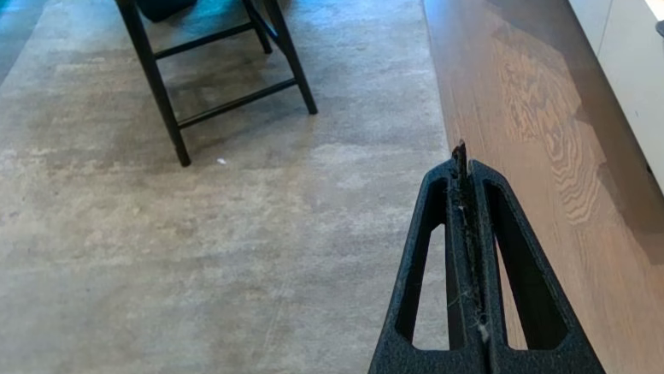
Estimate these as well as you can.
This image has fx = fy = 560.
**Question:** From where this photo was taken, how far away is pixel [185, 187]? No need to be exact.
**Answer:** It's 160 centimeters away.

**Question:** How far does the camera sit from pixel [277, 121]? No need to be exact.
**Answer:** Around 171 centimeters.

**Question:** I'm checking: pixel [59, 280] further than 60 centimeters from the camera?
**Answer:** Yes

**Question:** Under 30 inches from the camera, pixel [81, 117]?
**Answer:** No

